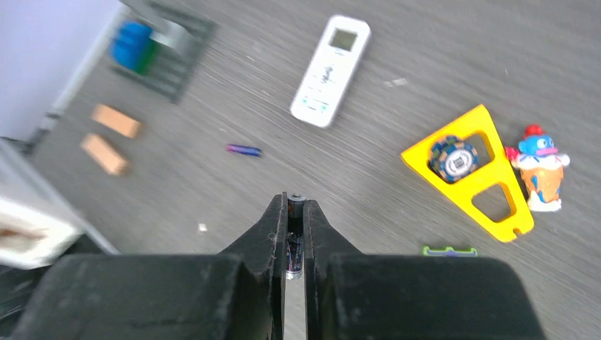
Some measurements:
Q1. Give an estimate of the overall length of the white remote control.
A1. 13.3 centimeters

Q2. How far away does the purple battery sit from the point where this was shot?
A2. 38.3 centimeters

